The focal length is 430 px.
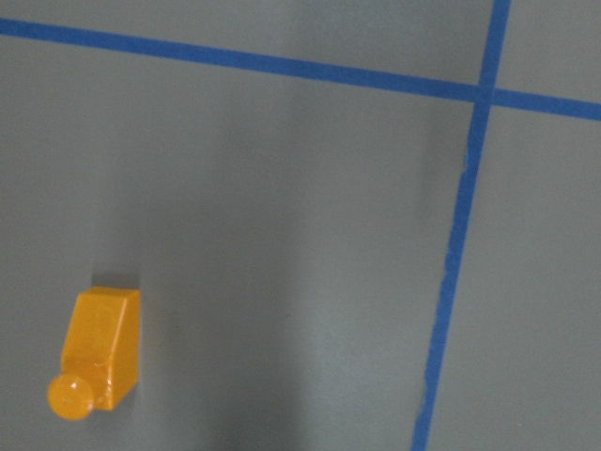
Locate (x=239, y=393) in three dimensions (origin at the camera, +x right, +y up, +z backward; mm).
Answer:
(-41, -112, -288)

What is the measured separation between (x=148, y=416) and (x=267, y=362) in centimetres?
9.0

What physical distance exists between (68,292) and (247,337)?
122 millimetres

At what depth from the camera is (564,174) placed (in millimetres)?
264

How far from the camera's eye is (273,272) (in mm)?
279

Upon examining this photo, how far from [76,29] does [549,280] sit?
33.3 cm

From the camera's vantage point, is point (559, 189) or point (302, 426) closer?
point (559, 189)

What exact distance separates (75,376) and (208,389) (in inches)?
3.33

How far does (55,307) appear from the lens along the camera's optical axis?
288 millimetres

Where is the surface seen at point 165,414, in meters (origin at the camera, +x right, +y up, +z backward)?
(-0.092, -0.129, -0.292)

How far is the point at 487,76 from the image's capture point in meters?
0.260

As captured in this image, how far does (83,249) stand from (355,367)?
0.635ft

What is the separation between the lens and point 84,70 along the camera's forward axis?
10.65 inches

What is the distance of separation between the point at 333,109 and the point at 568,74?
0.462 feet

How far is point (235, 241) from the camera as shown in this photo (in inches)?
10.93

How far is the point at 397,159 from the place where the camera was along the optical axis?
10.53 inches

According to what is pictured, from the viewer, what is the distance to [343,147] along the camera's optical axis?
26.8 centimetres

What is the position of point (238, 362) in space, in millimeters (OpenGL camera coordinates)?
(-41, -91, -286)

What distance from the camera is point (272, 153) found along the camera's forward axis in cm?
27.1
